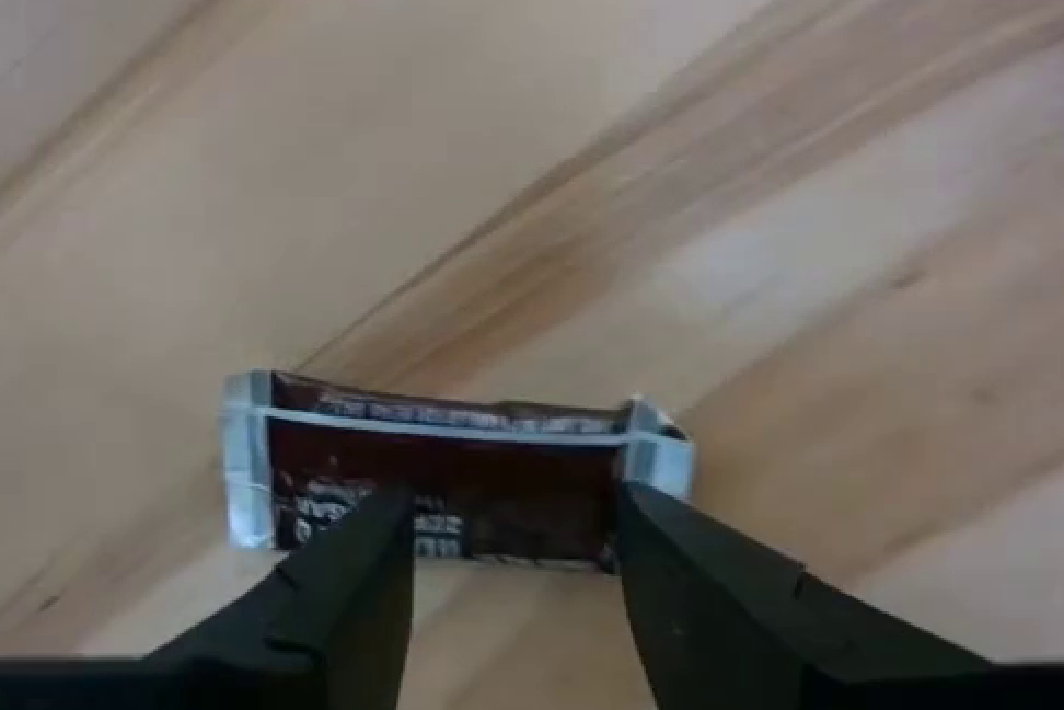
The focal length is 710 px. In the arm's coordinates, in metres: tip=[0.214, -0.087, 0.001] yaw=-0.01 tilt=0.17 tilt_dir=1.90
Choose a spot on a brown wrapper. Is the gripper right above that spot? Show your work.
Brown wrapper: pixel (513, 467)
Spot straight below the gripper: (518, 510)
Offset right in the picture: about -0.001 m
Offset up in the picture: about 0.007 m
Picture right, in the arm's axes = (cos(yaw), sin(yaw)) = (cos(-0.01), sin(-0.01)) = (1.000, -0.010)
Picture up, in the arm's axes = (-sin(yaw), cos(yaw)) = (0.010, 1.000)
Move = offset right * picture right + offset up * picture up = -0.001 * (1.000, -0.010) + 0.007 * (0.010, 1.000) = (-0.001, 0.007) m
Goal = tip + move = (0.214, -0.087) + (-0.001, 0.007) = (0.213, -0.080) m
Distance to move = sqrt((-0.001)^2 + 0.007^2) = 0.007 m
Lined up (within 0.02 m)? 0.007 < 0.02, so yes
